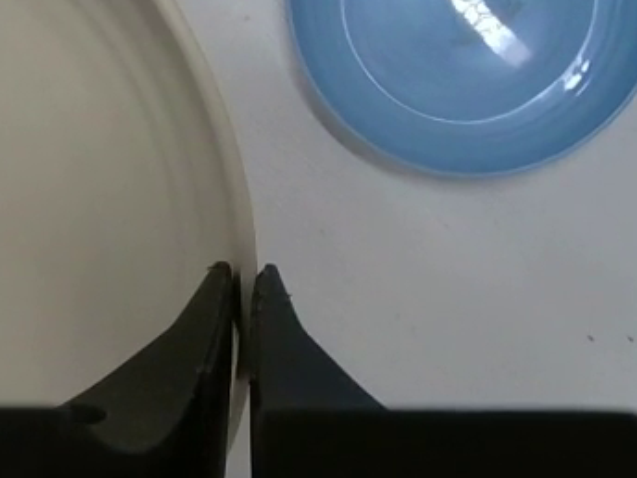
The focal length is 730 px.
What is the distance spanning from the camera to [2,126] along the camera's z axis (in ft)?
0.597

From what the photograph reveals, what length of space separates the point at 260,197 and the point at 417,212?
0.298 feet

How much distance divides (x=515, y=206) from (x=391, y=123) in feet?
0.283

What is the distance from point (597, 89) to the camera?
0.394 meters

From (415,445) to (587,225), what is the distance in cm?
41.2

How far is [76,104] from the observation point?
6.94 inches

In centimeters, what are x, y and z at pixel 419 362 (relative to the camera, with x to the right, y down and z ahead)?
(5.9, 7.2, 43.3)

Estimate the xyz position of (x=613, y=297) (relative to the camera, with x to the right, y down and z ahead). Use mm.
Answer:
(168, 33, 424)

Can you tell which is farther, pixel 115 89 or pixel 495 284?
pixel 495 284

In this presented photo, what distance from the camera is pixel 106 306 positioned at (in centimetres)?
18.4

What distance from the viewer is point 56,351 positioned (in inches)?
7.44

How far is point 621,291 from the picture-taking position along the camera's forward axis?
42.4cm

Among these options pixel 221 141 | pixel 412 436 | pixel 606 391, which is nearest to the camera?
pixel 412 436

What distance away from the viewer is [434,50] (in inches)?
15.73

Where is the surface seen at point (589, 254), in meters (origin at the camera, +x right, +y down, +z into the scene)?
(0.154, 0.008, 0.421)

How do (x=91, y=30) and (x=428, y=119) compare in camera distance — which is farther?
(x=428, y=119)

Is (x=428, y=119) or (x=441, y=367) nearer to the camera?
(x=428, y=119)

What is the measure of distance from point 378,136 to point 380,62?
4.2cm

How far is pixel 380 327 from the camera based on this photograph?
431 millimetres

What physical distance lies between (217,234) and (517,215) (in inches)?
11.32

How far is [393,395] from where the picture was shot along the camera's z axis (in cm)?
43.7

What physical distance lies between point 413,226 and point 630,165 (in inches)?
4.92

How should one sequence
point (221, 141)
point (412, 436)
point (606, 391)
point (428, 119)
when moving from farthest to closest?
point (606, 391) → point (428, 119) → point (221, 141) → point (412, 436)
